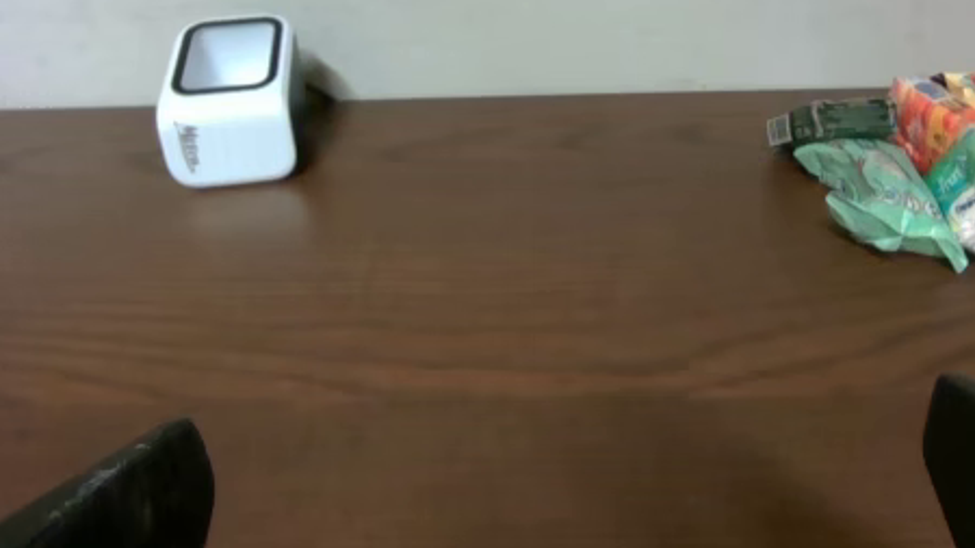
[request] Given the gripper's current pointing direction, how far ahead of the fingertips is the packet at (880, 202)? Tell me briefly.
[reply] Approx. 28.9 centimetres.
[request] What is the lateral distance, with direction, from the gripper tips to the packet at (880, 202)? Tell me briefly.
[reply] 18.8 centimetres to the right, more or less.
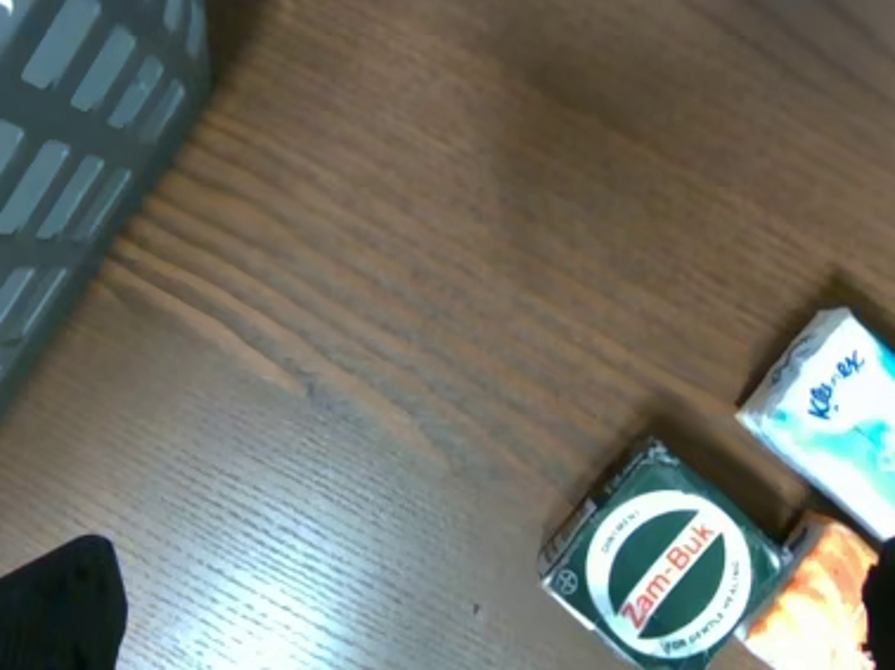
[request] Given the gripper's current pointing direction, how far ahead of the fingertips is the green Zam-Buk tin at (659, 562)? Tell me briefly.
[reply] Approx. 12.6 centimetres.
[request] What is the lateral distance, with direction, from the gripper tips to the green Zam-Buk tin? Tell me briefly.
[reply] 5.8 centimetres to the right, more or less.
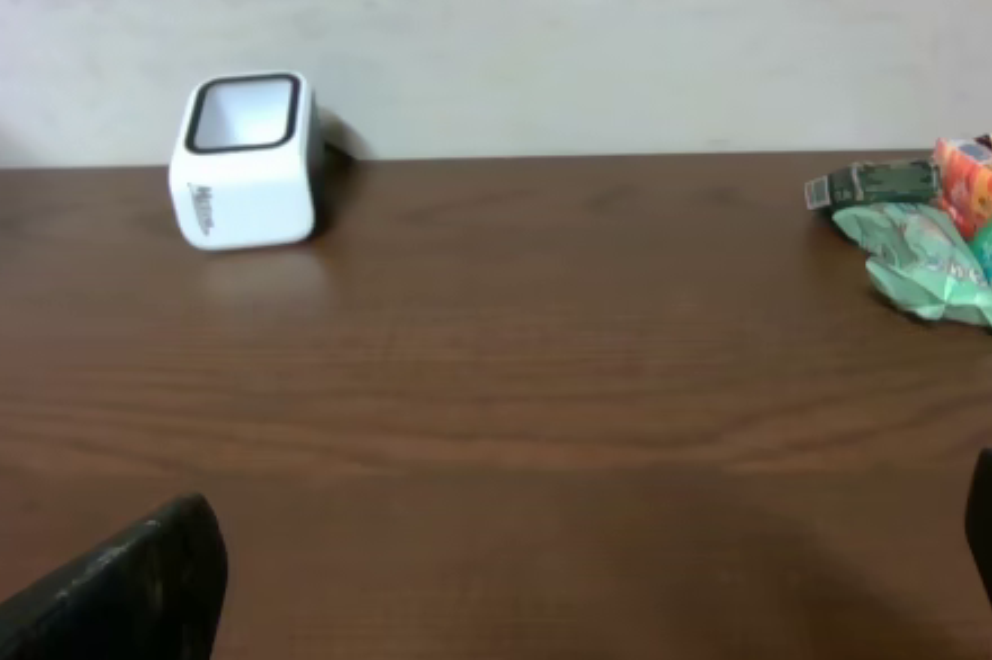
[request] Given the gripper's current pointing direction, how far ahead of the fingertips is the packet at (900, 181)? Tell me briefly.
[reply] Approx. 36.9 centimetres.
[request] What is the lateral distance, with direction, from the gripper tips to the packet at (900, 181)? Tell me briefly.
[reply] 20.4 centimetres to the right, more or less.
